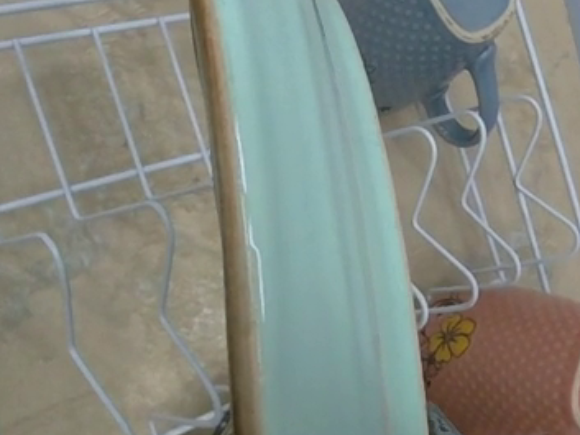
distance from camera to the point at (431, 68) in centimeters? 29.9
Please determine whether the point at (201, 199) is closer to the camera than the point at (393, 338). No
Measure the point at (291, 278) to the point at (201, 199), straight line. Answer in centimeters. 27.9
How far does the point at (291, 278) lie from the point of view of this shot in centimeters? 7.0
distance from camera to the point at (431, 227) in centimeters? 39.3
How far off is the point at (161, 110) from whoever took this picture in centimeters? 34.2
